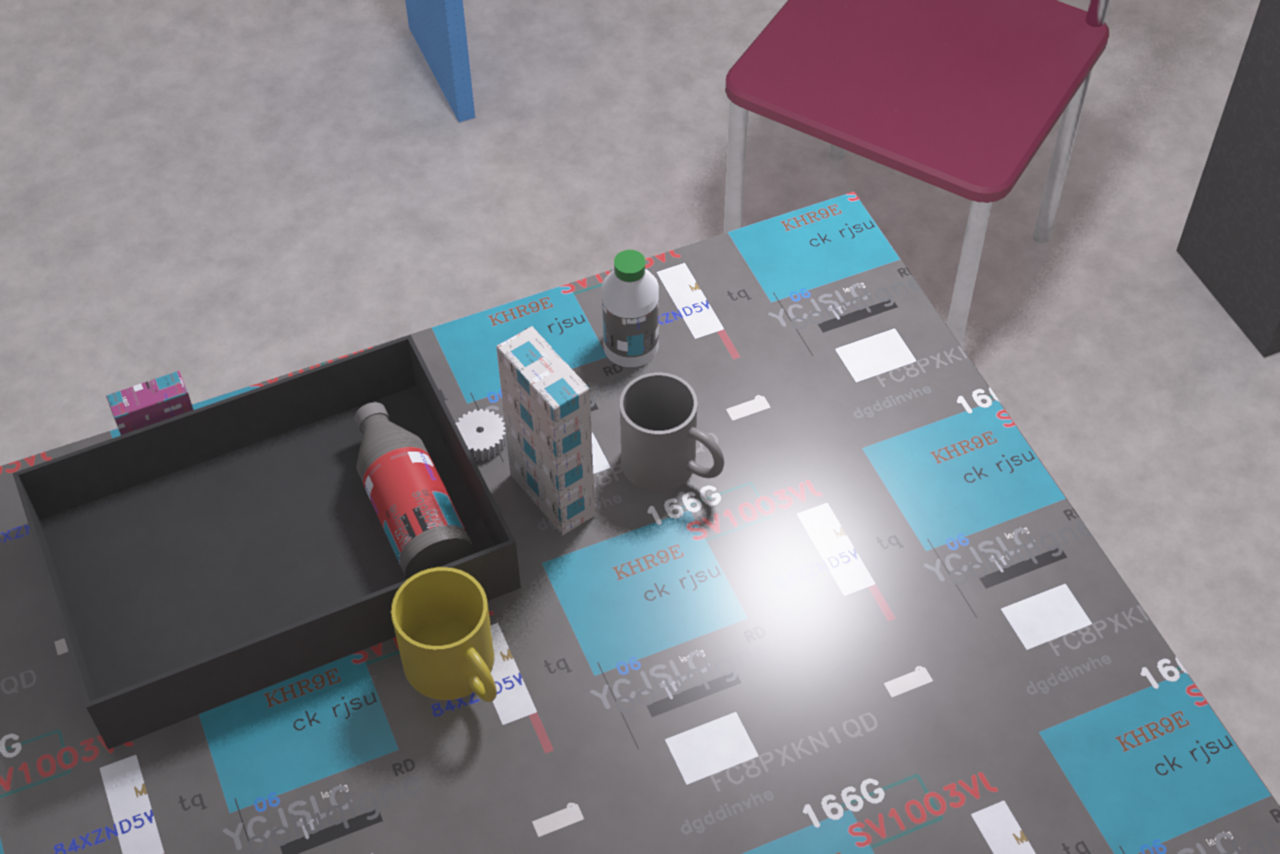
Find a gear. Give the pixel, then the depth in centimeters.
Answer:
(483,433), 172.1 centimeters

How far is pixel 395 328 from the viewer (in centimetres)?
290.5

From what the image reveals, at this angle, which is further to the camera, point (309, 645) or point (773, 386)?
point (773, 386)

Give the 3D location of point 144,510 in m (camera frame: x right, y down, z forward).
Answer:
(-0.460, 0.078, 1.687)

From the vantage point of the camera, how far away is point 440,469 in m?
1.71

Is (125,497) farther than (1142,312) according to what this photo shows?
No

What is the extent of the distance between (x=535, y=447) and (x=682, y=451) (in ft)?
0.47

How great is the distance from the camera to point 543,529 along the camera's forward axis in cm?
167.5

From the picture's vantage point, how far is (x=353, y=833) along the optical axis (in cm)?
149.5

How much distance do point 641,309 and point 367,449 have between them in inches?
11.45

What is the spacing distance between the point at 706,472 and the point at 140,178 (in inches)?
69.53

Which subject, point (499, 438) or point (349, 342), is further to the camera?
point (349, 342)

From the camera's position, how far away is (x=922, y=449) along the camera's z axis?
1728mm

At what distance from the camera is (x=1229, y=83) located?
10.615 ft

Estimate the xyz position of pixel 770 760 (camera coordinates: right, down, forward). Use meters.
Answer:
(0.110, 0.282, 1.533)

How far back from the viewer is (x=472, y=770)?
152.9 centimetres

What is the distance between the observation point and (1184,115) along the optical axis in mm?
3187

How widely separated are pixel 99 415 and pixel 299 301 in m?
0.36
